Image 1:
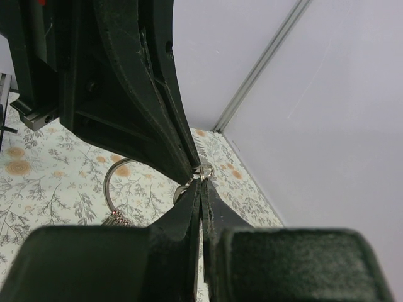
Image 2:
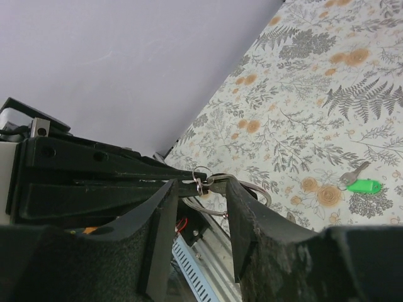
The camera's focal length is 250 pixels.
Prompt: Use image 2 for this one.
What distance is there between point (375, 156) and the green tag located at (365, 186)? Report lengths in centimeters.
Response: 5.6 centimeters

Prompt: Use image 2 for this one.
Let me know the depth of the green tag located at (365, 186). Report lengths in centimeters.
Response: 38.6 centimeters

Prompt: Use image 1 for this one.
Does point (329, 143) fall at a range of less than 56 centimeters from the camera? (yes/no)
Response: no

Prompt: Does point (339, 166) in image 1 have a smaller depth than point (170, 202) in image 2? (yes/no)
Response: no

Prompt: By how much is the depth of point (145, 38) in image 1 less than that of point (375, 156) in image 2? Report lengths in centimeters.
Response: 28.6 centimeters

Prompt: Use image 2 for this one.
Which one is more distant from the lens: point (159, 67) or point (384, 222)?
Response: point (159, 67)

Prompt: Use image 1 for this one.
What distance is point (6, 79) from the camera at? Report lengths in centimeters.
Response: 61.8 centimeters

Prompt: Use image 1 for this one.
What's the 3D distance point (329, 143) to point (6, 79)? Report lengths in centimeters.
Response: 87.8 centimeters

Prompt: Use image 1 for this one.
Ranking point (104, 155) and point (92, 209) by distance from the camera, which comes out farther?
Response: point (104, 155)

